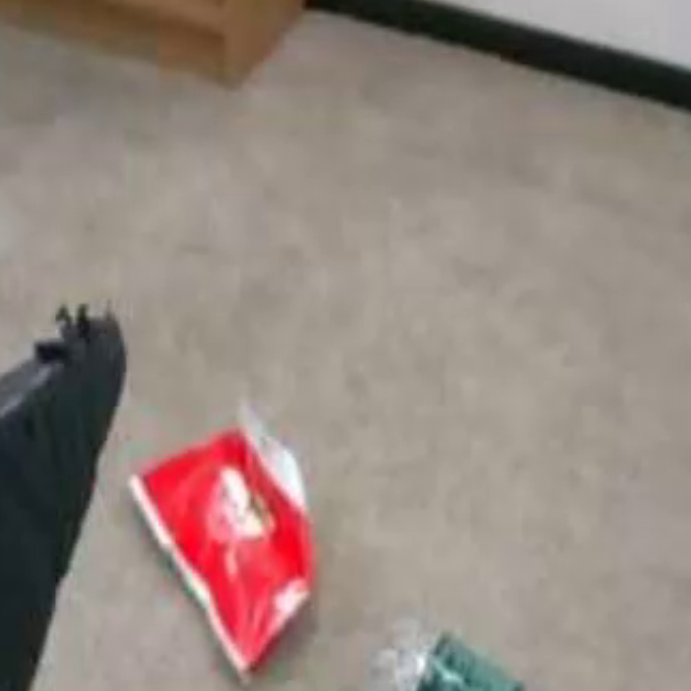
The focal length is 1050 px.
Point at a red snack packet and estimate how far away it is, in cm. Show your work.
Position in the image: (227, 508)
Edge pixels: (183, 580), (305, 505)
Size in the image = sqrt((305 - 183)^2 + (580 - 505)^2) = 143 px
True size: about 8.9 cm
Distance = focal length * true size / size in the image = 1050 * 8.9 / 143 = 65.3 cm
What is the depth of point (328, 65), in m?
1.427
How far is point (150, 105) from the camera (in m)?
1.236
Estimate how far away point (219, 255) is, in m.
1.017
